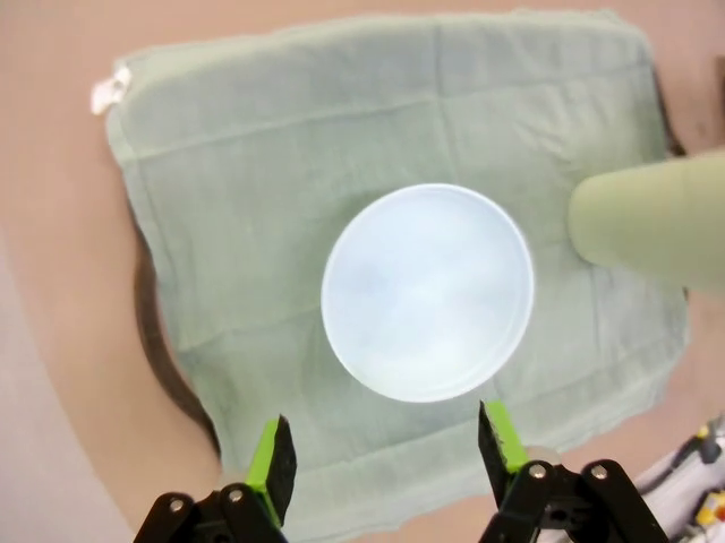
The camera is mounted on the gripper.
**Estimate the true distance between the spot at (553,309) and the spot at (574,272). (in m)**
0.04 meters.

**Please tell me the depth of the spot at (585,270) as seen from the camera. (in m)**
0.30 meters.

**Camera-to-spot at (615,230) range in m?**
0.23 meters.

